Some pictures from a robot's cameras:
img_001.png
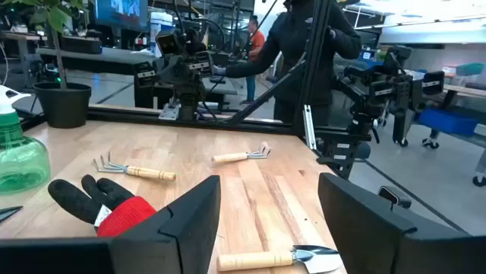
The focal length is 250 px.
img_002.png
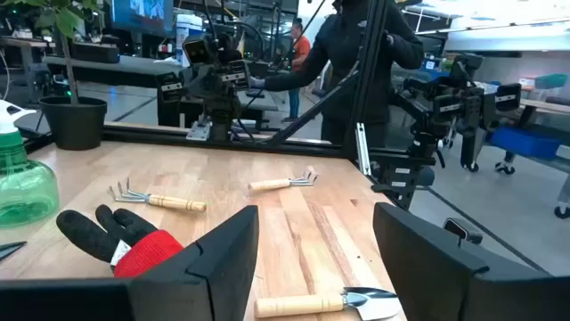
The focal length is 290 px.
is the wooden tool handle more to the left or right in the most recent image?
Left.
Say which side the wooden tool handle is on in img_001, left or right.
Left.
